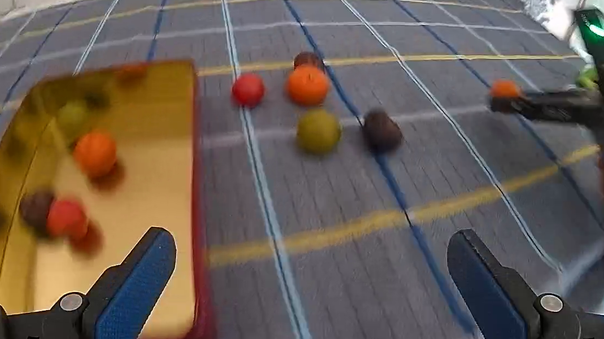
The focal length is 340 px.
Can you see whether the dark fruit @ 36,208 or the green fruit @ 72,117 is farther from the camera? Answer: My answer is the green fruit.
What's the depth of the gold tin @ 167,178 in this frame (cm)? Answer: Close to 25.2cm.
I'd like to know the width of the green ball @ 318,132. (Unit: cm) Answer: 3.7cm wide.
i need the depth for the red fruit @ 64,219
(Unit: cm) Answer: Roughly 18.2cm.
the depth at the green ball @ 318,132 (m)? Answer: The green ball @ 318,132 sits about 0.269m away.
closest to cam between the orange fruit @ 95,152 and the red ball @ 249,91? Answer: The orange fruit is in front.
